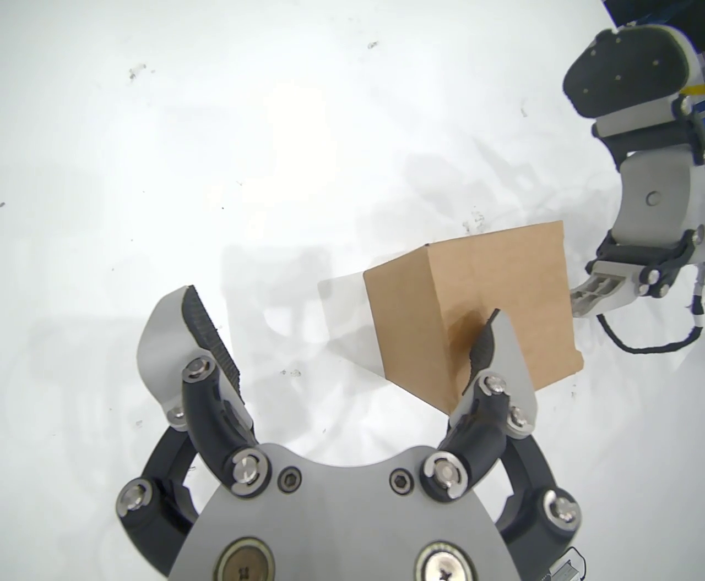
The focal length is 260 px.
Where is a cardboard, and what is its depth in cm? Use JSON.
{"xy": [434, 297], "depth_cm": 11.7}
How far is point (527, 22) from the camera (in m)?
0.26
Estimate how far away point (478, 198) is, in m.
0.22
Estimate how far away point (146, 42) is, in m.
0.16
